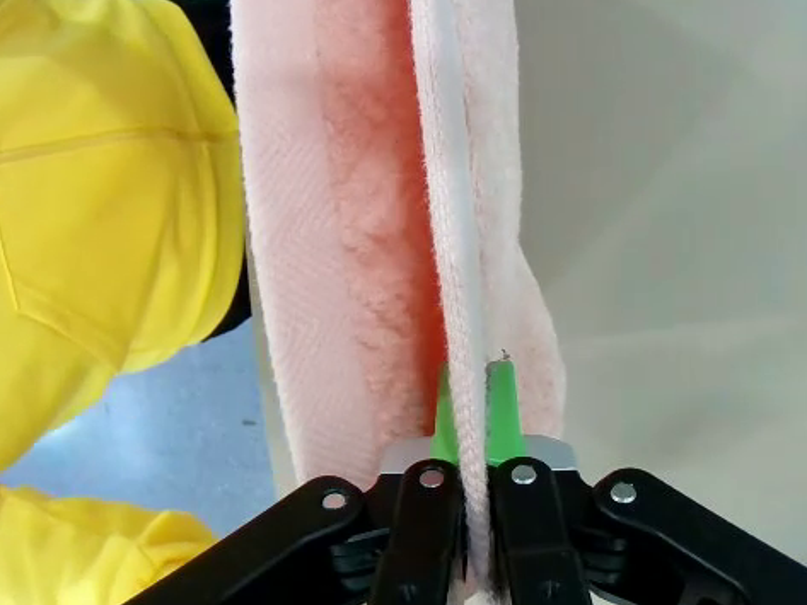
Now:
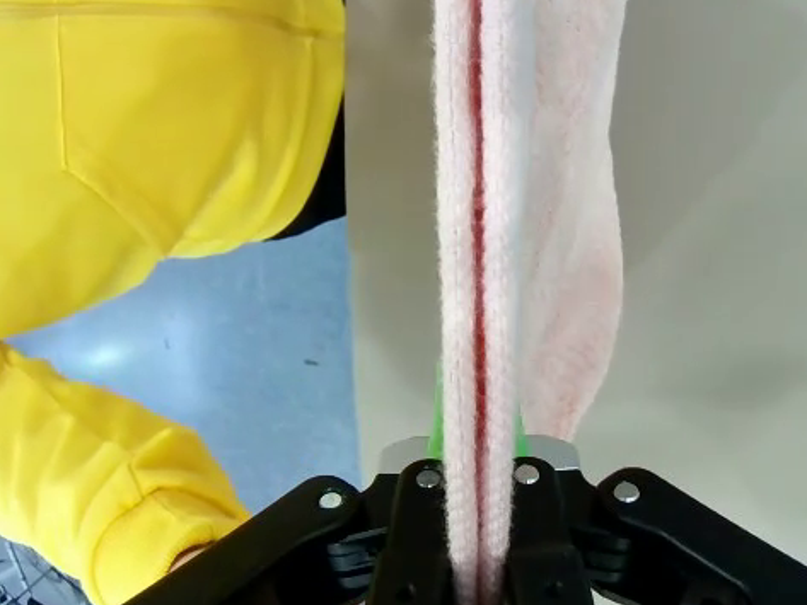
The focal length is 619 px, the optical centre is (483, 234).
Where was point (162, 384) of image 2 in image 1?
[105, 450]
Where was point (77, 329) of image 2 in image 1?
hidden
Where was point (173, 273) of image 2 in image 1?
hidden
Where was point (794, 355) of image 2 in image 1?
[694, 373]
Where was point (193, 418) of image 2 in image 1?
[138, 483]
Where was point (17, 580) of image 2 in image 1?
out of view
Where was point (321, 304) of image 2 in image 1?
[254, 363]
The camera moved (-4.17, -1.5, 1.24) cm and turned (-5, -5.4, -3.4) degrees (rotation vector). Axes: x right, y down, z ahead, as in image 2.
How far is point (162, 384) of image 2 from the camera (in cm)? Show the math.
Match in image 1: (105, 450)
Lens distortion: too large to triangulate
Depth ≈ 196.8 cm
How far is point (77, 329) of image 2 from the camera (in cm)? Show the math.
Match in image 1: hidden, so can't triangulate
Depth ≈ 211.4 cm
